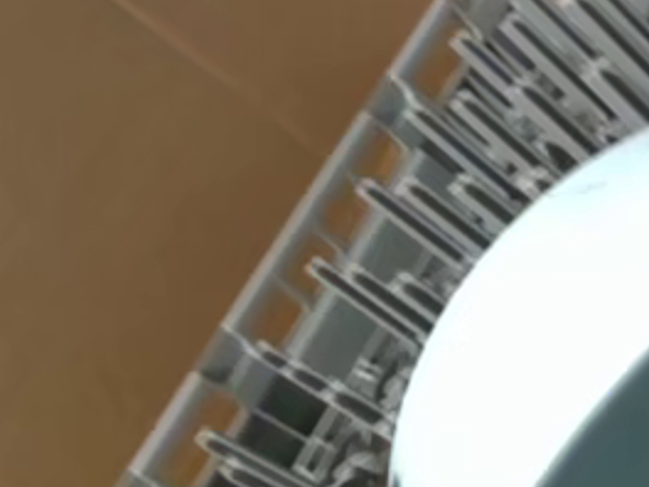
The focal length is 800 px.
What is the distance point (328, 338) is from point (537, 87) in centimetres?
19.9

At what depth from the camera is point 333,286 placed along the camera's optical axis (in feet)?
1.60

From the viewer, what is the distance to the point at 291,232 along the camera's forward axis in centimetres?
48.6

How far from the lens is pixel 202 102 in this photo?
2.163ft

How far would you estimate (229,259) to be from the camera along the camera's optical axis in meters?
0.68

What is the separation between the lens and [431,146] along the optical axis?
0.50 meters

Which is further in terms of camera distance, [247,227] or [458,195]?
[247,227]

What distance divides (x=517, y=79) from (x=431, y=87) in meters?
0.06

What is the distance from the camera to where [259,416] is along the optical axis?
0.48 meters

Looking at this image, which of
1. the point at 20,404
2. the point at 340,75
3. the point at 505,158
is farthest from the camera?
the point at 340,75

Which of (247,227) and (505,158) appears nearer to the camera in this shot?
(505,158)

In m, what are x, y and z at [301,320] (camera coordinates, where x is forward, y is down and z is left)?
(0.488, 0.047, 0.013)

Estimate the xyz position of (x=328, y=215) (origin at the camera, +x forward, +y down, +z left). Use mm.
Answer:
(499, -18, -3)

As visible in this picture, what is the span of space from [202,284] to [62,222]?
118 millimetres

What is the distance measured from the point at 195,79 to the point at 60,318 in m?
0.21

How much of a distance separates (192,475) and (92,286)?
0.736 feet

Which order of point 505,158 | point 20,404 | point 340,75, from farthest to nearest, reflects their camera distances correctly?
point 340,75, point 20,404, point 505,158

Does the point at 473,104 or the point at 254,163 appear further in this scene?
the point at 254,163

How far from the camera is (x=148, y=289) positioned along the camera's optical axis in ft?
2.14

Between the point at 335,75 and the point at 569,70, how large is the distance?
274 mm

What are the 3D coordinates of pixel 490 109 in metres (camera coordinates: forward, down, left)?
(0.501, -0.085, -0.106)

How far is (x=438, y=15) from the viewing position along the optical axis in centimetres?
51.5

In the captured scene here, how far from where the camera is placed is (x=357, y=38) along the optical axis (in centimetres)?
70.3
